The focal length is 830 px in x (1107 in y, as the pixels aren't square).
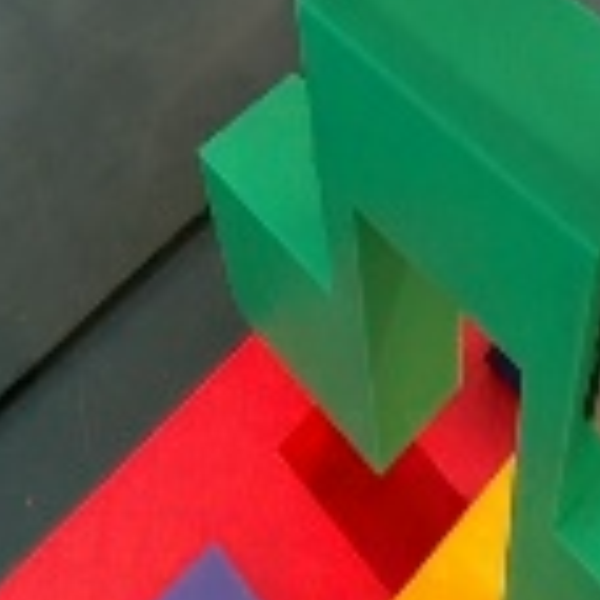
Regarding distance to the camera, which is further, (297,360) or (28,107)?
(28,107)

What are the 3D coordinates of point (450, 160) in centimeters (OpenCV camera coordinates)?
(2.3, -1.6, 12.6)

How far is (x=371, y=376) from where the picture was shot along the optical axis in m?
0.19

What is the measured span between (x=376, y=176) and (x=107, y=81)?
9.77 inches

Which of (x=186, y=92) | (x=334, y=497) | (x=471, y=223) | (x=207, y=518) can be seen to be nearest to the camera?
(x=471, y=223)

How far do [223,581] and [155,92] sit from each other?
0.23 meters

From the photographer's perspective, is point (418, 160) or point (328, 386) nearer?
point (418, 160)

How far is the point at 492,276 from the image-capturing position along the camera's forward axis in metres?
0.13

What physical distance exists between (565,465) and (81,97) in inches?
11.00

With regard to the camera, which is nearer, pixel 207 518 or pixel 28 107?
pixel 207 518

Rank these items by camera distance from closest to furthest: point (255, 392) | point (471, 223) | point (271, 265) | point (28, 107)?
1. point (471, 223)
2. point (271, 265)
3. point (255, 392)
4. point (28, 107)

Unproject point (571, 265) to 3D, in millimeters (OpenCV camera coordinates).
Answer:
(38, -4, 112)

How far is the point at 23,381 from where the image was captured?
367 millimetres

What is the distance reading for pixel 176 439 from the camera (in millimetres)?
278

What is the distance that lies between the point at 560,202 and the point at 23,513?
0.903 feet

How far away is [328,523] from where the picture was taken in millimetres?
257

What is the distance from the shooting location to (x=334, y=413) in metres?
0.22

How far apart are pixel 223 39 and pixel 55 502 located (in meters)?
0.17

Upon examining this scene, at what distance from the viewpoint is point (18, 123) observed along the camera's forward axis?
1.175ft

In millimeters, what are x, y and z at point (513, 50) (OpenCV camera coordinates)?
(34, -30, 132)

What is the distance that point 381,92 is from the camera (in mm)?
135

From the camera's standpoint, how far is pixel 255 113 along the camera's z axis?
0.22m

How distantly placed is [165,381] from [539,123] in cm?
25.6
